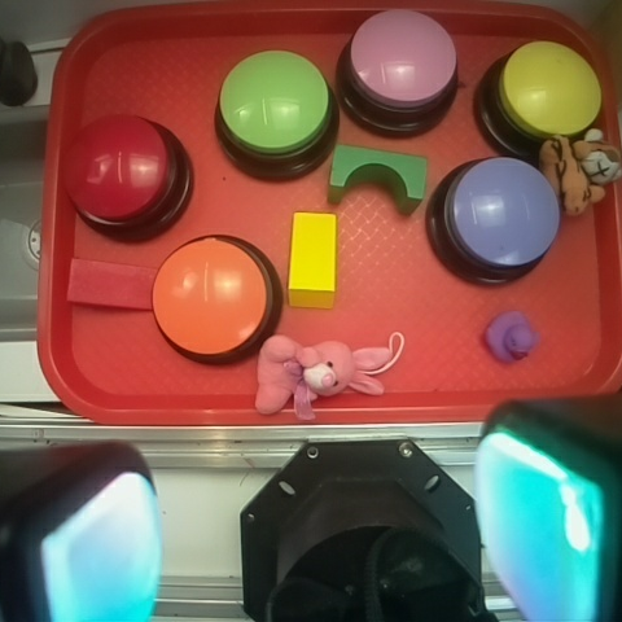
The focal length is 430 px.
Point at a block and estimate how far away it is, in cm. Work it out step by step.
Pixel: (312, 259)
Edge pixels: (311, 307), (315, 212)
Span in the image = sqrt((315 - 311)^2 + (307 - 212)^2) = 95 px
Actual span ≈ 6.4 cm
Distance from the camera = focal length * actual span / span in the image = 430 * 6.4 / 95 = 29.0 cm
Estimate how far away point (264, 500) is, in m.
0.271
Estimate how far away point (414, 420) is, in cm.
28.2
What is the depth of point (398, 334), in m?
0.293
